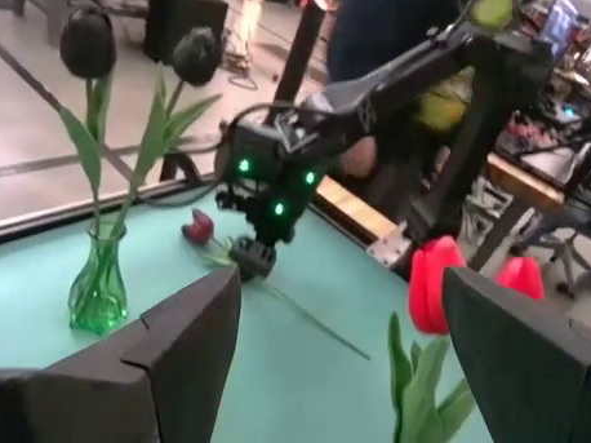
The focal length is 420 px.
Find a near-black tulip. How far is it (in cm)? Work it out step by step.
Location: (87, 38)
Edge pixels: (87, 8), (87, 78)
Apparent size = 78 − 8 = 70 px
Physical size ≈ 4.3 cm
Distance from the camera = focal length × physical size / apparent size = 420 × 4.3 / 70 = 25.8 cm
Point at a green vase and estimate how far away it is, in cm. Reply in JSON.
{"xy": [97, 300], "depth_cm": 44.7}
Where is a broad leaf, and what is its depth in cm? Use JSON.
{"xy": [83, 141], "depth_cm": 32.3}
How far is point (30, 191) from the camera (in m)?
1.846
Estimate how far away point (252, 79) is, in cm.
393.0
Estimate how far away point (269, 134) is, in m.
0.469
